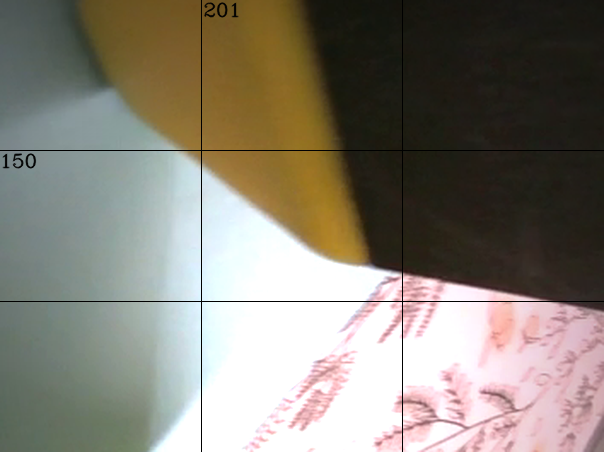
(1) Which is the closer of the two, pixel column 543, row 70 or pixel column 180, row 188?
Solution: Pixel column 543, row 70.
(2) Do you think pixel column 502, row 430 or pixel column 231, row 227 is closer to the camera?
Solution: Pixel column 231, row 227.
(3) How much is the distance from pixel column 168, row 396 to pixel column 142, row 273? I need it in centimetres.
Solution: 2.1 centimeters.
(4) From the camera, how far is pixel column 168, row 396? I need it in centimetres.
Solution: 10.0 centimeters.
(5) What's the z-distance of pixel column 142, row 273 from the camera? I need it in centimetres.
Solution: 9.3 centimeters.
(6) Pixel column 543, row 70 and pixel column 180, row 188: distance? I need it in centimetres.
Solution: 5.8 centimeters.
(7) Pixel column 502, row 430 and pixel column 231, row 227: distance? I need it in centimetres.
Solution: 13.0 centimeters.
